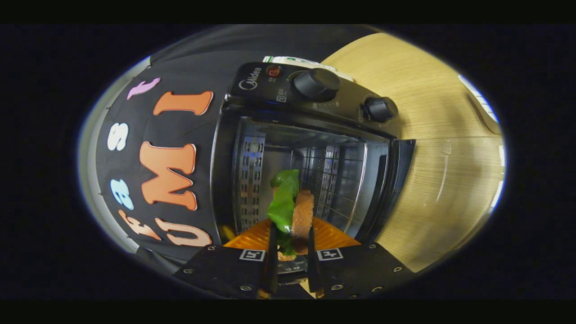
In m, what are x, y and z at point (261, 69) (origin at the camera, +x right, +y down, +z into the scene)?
(-0.025, -0.093, 0.094)

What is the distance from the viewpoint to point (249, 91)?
92 millimetres

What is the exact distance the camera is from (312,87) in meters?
0.10

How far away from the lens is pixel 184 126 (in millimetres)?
476

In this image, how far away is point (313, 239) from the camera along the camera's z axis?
3.79 inches

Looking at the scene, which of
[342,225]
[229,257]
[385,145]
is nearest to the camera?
[229,257]

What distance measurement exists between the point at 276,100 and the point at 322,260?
126 millimetres

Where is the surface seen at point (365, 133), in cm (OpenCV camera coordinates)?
(7.7, -4.1, 13.6)

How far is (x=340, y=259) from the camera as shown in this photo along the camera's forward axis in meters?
0.06

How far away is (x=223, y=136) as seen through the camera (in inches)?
3.78

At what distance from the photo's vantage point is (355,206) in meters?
0.19

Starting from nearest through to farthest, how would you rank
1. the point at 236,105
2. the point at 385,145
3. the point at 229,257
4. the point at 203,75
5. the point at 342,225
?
1. the point at 229,257
2. the point at 236,105
3. the point at 385,145
4. the point at 342,225
5. the point at 203,75

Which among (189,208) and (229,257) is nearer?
(229,257)

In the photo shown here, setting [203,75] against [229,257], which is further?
[203,75]

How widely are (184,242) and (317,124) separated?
0.93m

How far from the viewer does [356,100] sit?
12.2 cm

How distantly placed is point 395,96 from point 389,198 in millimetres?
168

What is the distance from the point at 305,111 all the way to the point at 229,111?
60mm

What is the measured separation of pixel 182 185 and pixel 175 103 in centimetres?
42.5

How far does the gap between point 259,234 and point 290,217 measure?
3.1 centimetres

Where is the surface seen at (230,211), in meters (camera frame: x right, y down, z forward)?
(-0.051, 0.042, 0.110)

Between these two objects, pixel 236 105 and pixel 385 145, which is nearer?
pixel 236 105

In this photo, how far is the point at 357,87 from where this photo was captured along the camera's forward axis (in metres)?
0.12
